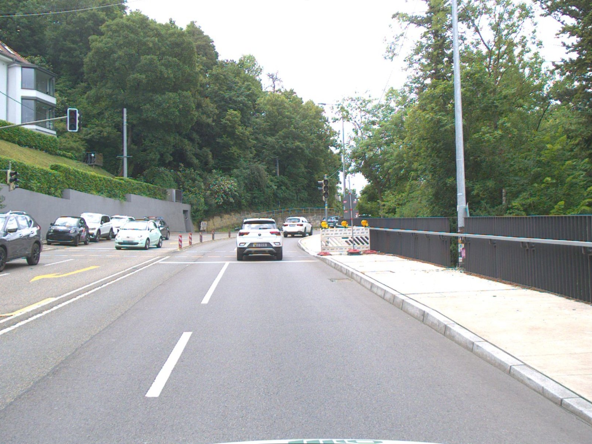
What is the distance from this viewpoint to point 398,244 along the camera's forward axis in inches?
863

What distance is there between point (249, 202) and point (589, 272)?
217 ft

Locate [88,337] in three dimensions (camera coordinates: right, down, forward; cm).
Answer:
(-275, 147, 800)

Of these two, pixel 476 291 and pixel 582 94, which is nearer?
pixel 476 291

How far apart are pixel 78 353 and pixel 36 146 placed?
5006 centimetres

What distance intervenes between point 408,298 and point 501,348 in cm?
368

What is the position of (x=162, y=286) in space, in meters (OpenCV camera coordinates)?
(-3.15, 1.45, 14.13)

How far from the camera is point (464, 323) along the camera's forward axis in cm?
790

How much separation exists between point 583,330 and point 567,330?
186 millimetres

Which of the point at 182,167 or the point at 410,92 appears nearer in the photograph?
the point at 410,92

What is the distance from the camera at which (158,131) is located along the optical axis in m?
60.9

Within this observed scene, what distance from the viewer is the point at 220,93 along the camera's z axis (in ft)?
251

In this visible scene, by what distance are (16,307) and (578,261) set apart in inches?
384

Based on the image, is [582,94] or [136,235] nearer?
[582,94]

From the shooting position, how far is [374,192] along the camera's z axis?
46.7 metres

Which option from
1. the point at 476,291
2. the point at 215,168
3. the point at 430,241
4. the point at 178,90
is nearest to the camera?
the point at 476,291

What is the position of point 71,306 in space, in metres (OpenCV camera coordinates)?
(-4.05, 1.46, 10.85)

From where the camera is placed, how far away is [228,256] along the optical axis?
25.5 m

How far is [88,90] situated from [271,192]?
25.8 metres

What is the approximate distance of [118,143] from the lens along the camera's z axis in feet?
217

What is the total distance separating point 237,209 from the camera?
237ft

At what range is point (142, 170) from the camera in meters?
72.2

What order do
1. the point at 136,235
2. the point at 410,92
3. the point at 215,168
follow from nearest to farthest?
the point at 410,92, the point at 136,235, the point at 215,168
